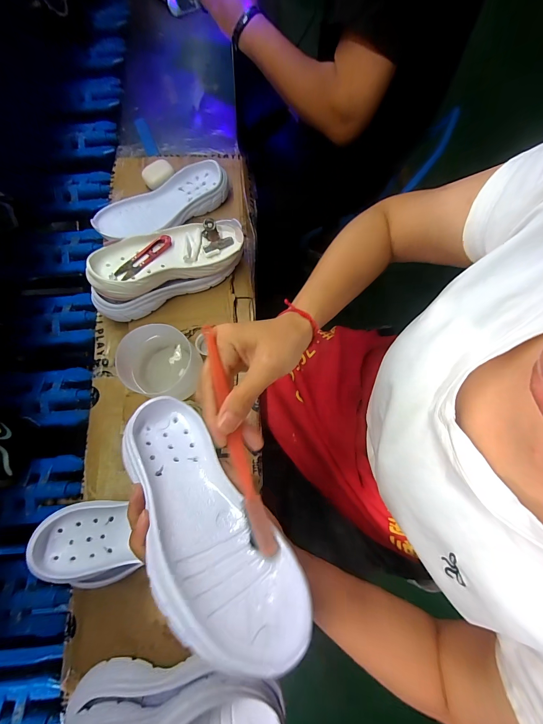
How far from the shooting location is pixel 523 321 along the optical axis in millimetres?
197

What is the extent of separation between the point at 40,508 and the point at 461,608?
1.745 ft

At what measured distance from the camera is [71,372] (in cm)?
50.4

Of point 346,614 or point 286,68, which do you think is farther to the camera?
point 286,68

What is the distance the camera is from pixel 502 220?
22.9 cm

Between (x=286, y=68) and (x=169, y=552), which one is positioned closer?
(x=169, y=552)

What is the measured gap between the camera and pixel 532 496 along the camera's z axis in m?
0.166

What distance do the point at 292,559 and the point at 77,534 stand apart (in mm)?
281

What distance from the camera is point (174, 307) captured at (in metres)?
0.473

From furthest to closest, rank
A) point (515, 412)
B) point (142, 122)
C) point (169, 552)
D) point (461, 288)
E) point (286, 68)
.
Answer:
1. point (142, 122)
2. point (286, 68)
3. point (461, 288)
4. point (169, 552)
5. point (515, 412)

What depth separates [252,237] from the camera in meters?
0.549

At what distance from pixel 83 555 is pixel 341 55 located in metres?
0.747

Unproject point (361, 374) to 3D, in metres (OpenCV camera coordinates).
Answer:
(0.133, 0.019, 0.438)

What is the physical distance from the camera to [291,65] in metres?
0.484

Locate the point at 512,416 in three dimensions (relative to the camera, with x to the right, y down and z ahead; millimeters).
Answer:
(152, 34, 186)

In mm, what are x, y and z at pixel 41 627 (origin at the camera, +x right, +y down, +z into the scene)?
(-318, 368, 411)

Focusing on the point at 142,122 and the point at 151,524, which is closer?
the point at 151,524

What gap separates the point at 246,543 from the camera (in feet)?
0.745

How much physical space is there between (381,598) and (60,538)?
0.353 metres

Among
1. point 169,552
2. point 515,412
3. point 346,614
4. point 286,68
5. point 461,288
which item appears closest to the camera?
point 515,412

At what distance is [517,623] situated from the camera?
0.169 metres

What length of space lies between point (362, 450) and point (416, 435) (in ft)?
0.518

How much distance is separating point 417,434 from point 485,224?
0.596 ft
